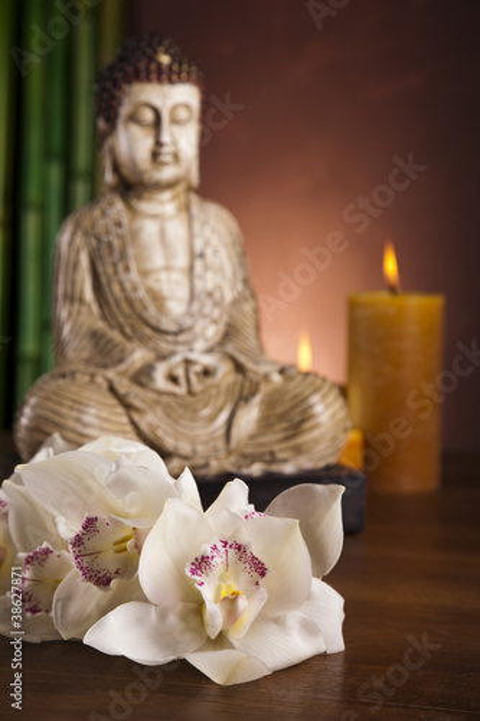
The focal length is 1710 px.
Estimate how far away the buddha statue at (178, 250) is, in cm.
101.6
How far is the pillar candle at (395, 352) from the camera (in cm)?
102.5
